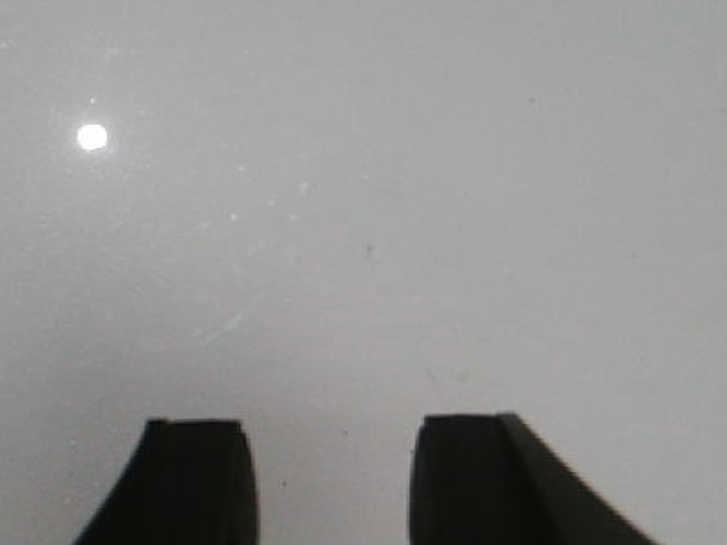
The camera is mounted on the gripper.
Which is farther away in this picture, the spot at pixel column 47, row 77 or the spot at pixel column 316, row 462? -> the spot at pixel column 47, row 77
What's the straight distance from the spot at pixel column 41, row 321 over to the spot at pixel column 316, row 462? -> ~4.6 in
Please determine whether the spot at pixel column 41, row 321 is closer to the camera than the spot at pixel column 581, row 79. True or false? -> true
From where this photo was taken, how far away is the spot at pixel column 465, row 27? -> ~16.0 in
